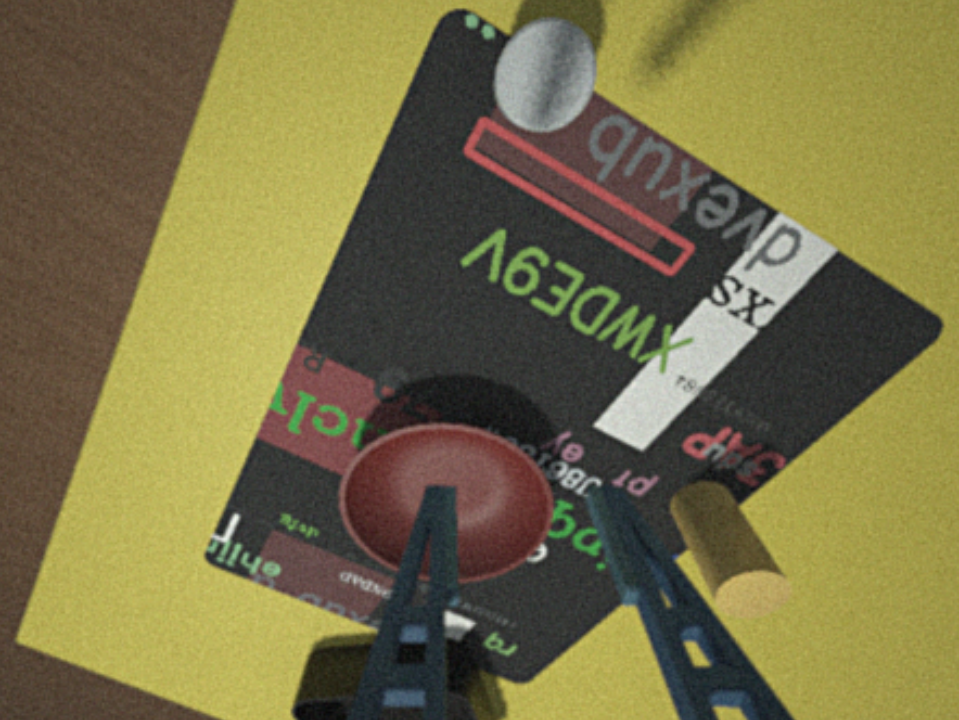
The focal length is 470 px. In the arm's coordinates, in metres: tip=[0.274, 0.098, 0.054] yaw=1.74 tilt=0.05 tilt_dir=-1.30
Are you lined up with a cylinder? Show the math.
Cylinder: pixel (545, 74)
Where the gripper would land: (495, 279)
Error right in the image: about 0.013 m
Error up in the image: about 0.085 m
Image right, in the arm's axes = (cos(yaw), sin(yaw)) = (cos(1.74), sin(1.74)) = (-0.168, 0.986)
Image up, in the arm's axes = (-sin(yaw), cos(yaw)) = (-0.986, -0.168)
Move = error right * image right + error up * image up = 0.013 * (-0.168, 0.986) + 0.085 * (-0.986, -0.168) = (-0.086, -0.001) m
Target = tip + move = (0.274, 0.098) + (-0.086, -0.001) = (0.188, 0.097) m
Distance to move = sqrt((-0.086)^2 + (-0.001)^2) = 0.086 m
Lined up (within 0.02 m)? 0.086 >= 0.02, so no
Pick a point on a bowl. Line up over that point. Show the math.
Bowl: pixel (484, 489)
Where the gripper would land: (495, 279)
Error right in the image: about -0.001 m
Error up in the image: about -0.133 m
Image right, in the arm's axes = (cos(yaw), sin(yaw)) = (cos(1.74), sin(1.74)) = (-0.168, 0.986)
Image up, in the arm's axes = (-sin(yaw), cos(yaw)) = (-0.986, -0.168)
Move = error right * image right + error up * image up = -0.001 * (-0.168, 0.986) + (-0.133) * (-0.986, -0.168) = (0.131, 0.021) m
Target = tip + move = (0.274, 0.098) + (0.131, 0.021) = (0.405, 0.119) m
Distance to move = sqrt(0.131^2 + 0.021^2) = 0.133 m
Lined up to begin with (within 0.02 m)? 0.133 >= 0.02, so no
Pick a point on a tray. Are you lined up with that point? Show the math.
Tray: pixel (343, 675)
Where the gripper would land: (495, 279)
Error right in the image: about -0.104 m
Error up in the image: about -0.307 m
Image right, in the arm's axes = (cos(yaw), sin(yaw)) = (cos(1.74), sin(1.74)) = (-0.168, 0.986)
Image up, in the arm's axes = (-sin(yaw), cos(yaw)) = (-0.986, -0.168)
Move = error right * image right + error up * image up = -0.104 * (-0.168, 0.986) + (-0.307) * (-0.986, -0.168) = (0.320, -0.051) m
Target = tip + move = (0.274, 0.098) + (0.320, -0.051) = (0.594, 0.047) m
Distance to move = sqrt(0.320^2 + (-0.051)^2) = 0.324 m
Lined up (within 0.02 m)? 0.324 >= 0.02, so no
